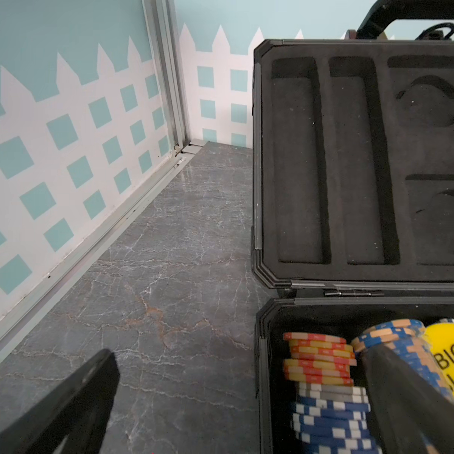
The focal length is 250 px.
[request] Determine the lateral and vertical displacement of the end effector required to align it with the chips at x=319, y=365 in the tool frame. Measure in cm.
[reply] 4.3 to the right, 4.2 down
[request] How far to go forward till I'm level with the chips at x=319, y=365, in cm?
[reply] 2.9
